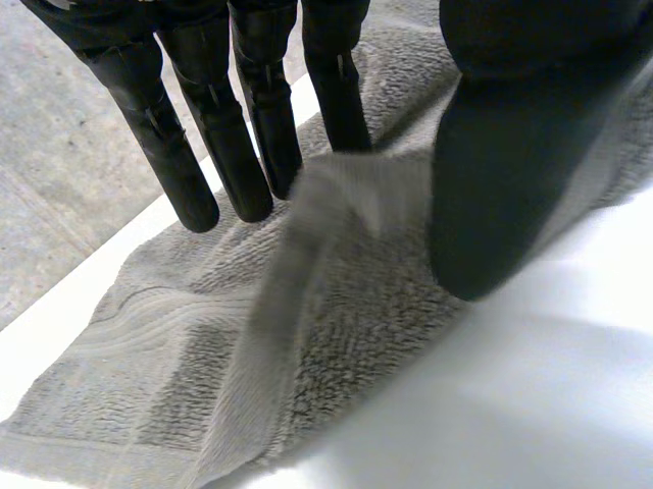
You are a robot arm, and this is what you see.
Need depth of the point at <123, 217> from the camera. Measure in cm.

70

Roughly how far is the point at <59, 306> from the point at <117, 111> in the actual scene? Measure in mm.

344

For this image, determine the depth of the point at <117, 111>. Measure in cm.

69

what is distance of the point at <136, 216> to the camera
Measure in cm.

71

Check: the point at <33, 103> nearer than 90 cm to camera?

yes

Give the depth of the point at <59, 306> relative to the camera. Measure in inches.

22

